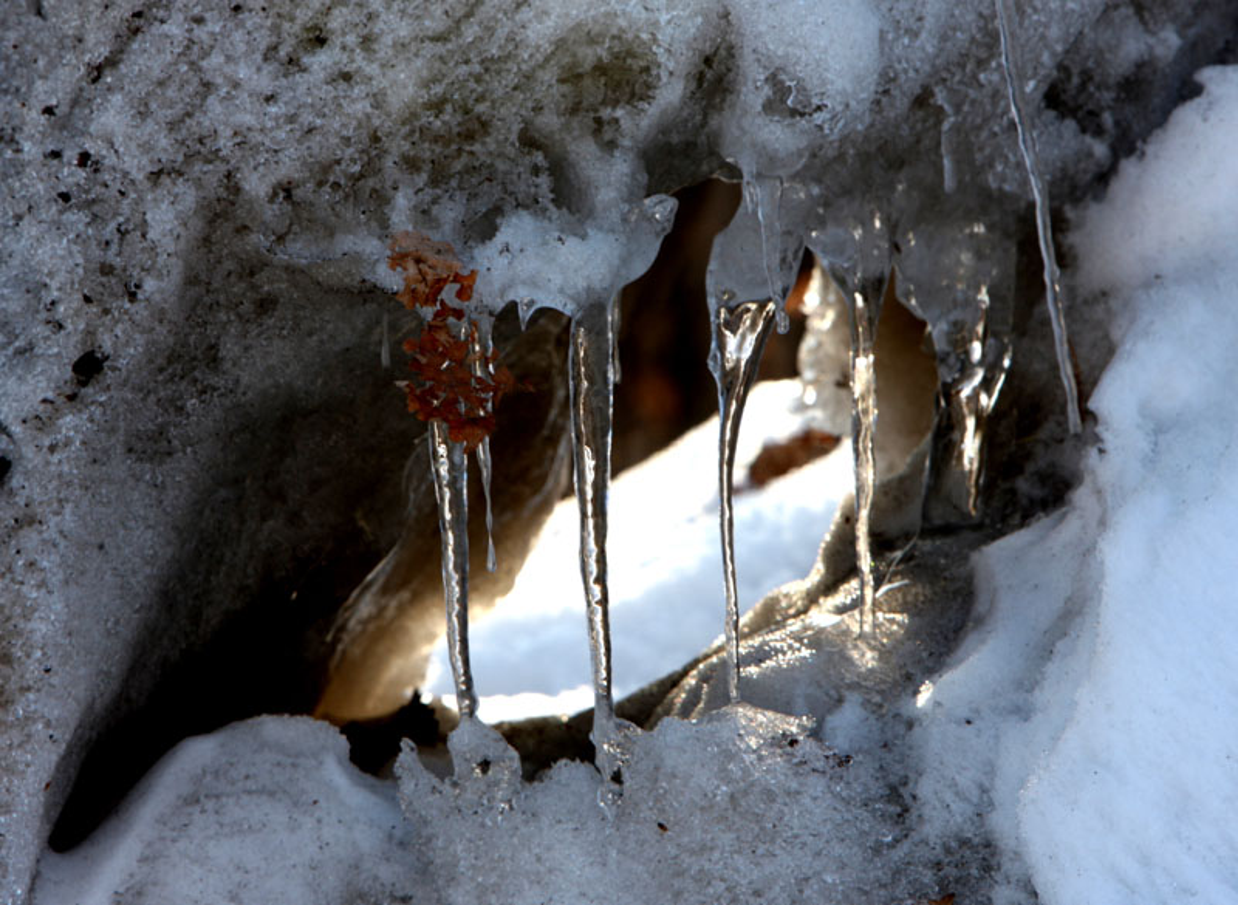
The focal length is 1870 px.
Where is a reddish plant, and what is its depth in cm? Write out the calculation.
Location: (446, 344)
Edge pixels: (415, 232), (475, 447)
Apparent span = √((475 - 415)² + (447 - 232)²) = 223 px
Physical span ≈ 6.7 cm
Distance from the camera = focal length × physical span / apparent span = 1870 × 6.7 / 223 = 56.2 cm
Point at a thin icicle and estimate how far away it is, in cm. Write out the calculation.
Location: (743, 338)
Edge pixels: (734, 700), (762, 180)
Apparent span = √((762 - 734)² + (700 - 180)²) = 521 px
Physical span ≈ 16.4 cm
Distance from the camera = focal length × physical span / apparent span = 1870 × 16.4 / 521 = 58.9 cm
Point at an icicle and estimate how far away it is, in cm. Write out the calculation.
Location: (591, 509)
Edge pixels: (587, 305), (605, 778)
Apparent span = √((605 - 587)² + (778 - 305)²) = 473 px
Physical span ≈ 14.5 cm
Distance from the camera = focal length × physical span / apparent span = 1870 × 14.5 / 473 = 57.3 cm
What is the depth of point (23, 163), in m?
0.512
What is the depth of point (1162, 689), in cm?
50.4
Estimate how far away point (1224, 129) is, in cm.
60.6
